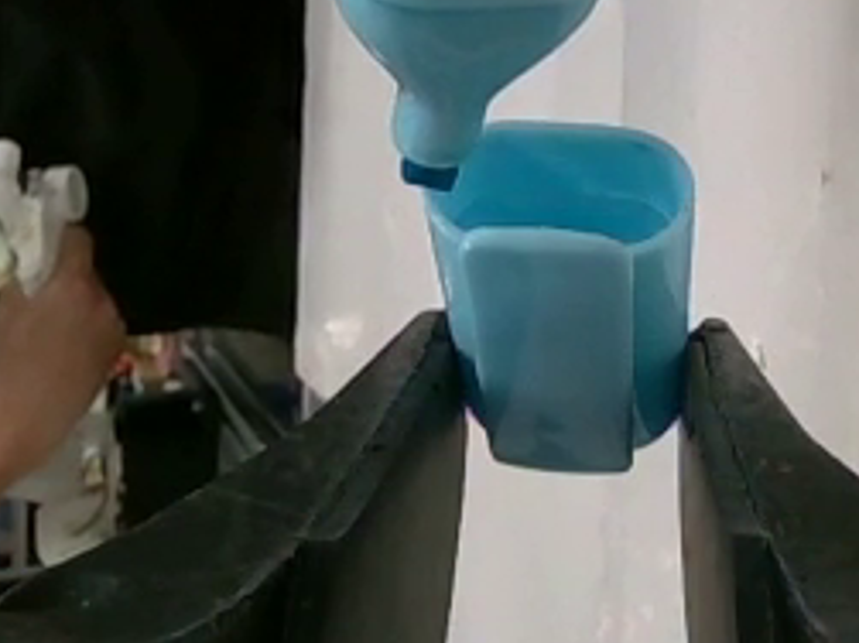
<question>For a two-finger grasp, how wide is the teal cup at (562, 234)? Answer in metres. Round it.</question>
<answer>0.02m</answer>
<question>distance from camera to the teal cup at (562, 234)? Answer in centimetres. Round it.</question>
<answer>12cm</answer>
